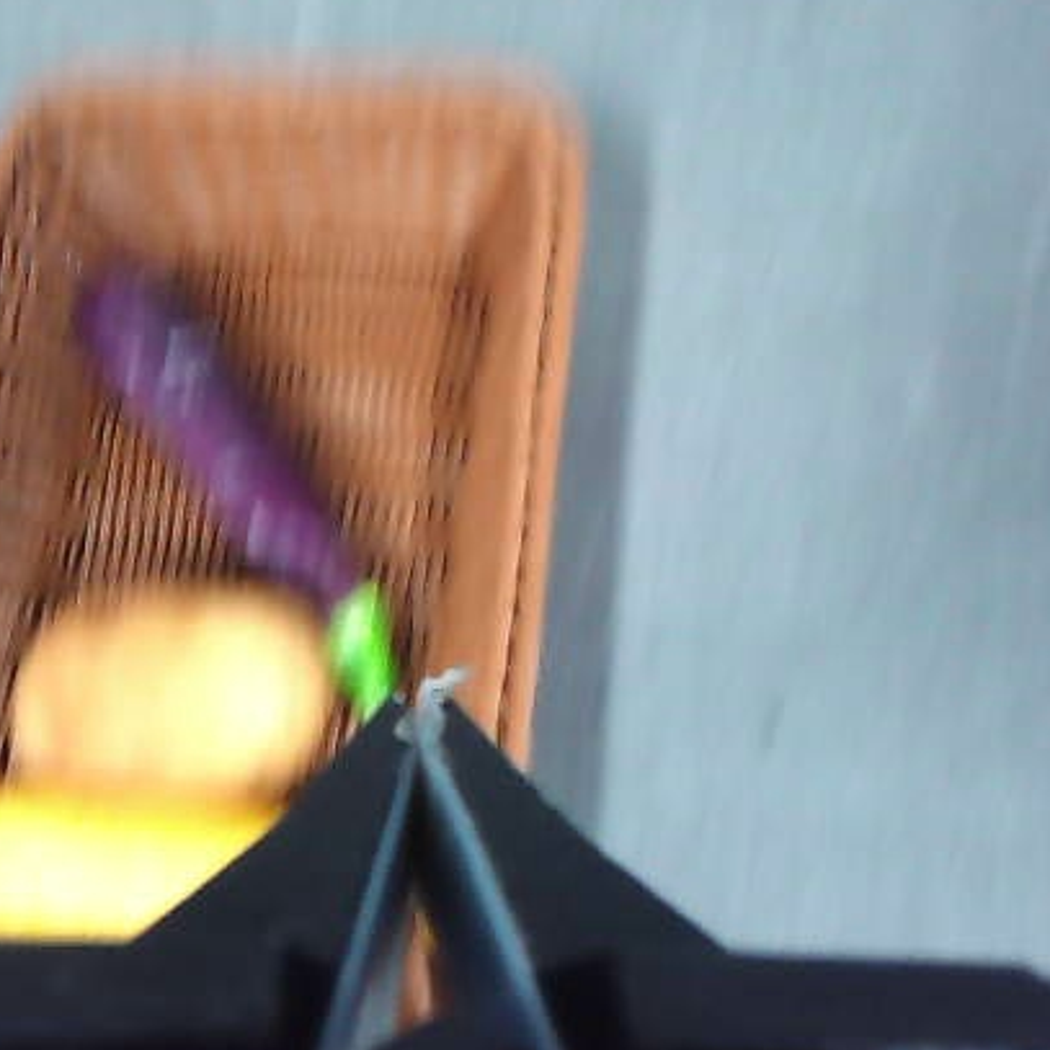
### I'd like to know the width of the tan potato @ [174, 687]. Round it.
Close to 2 inches.

